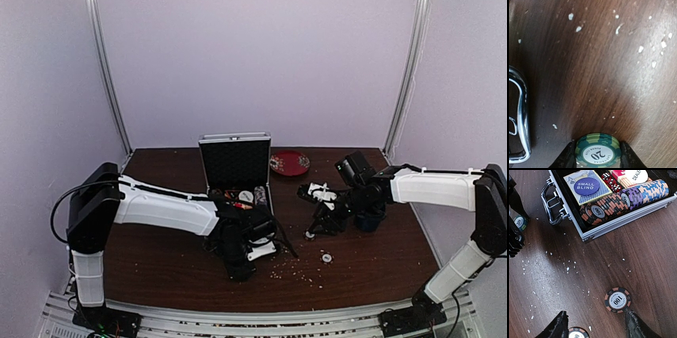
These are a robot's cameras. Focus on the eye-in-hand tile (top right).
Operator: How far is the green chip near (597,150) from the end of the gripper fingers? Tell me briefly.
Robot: The green chip near (597,150) is located 0.4 in from the end effector's fingertips.
